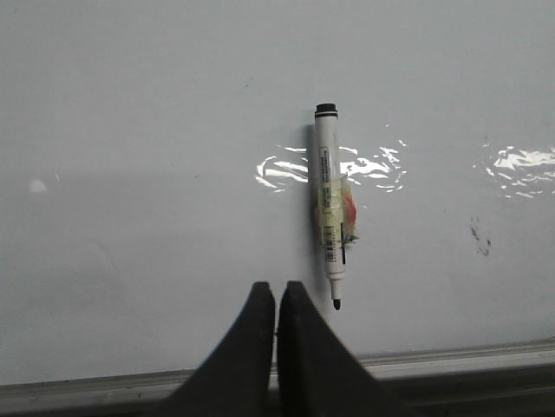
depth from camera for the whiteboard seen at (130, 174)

28.5 cm

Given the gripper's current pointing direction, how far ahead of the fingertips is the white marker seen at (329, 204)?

15.9 cm

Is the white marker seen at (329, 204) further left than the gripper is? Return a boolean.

False

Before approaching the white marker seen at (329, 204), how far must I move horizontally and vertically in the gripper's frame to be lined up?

Right: 3.6 cm, then down: 3.4 cm

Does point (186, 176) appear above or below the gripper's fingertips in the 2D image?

Above

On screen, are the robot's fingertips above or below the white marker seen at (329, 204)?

Below

